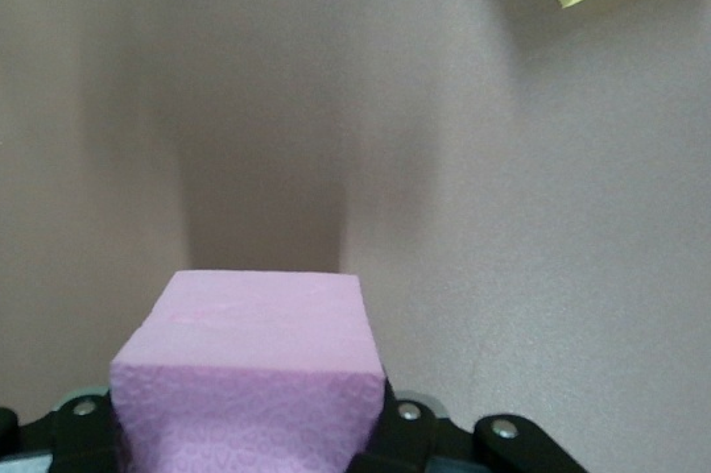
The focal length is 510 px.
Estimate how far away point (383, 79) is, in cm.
19.7
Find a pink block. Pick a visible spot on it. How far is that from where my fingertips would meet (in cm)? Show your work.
Where the fingertips would meet: pixel (260, 379), depth: about 16.4 cm
Pink block: pixel (249, 381), depth: about 10.9 cm
Ahead = object depth - fingertip depth = 10.9 - 16.4 = -5.5 cm
Right of the fingertips: about 0.1 cm
Down from the fingertips: about -2.0 cm
Distance = sqrt(ahead^2 + right^2 + down^2) = sqrt((-5.5)^2 + 0.1^2 + (-2.0)^2) = 5.9 cm
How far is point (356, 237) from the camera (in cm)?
20.4
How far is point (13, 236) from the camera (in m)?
0.24
